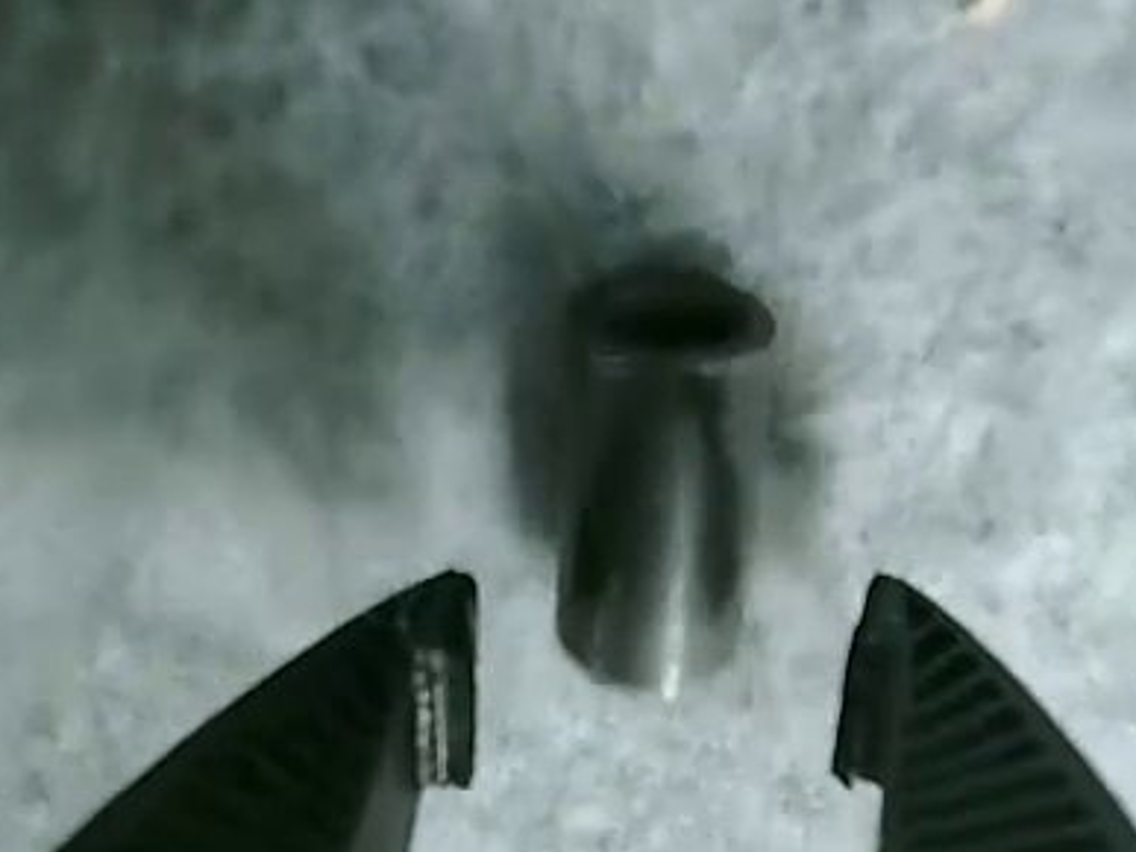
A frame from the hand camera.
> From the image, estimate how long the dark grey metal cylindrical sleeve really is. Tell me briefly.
Somewhere around 3.7 centimeters.
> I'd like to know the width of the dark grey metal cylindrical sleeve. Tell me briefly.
1.5 centimeters wide.
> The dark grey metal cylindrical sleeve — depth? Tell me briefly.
10.7 centimeters from the camera.
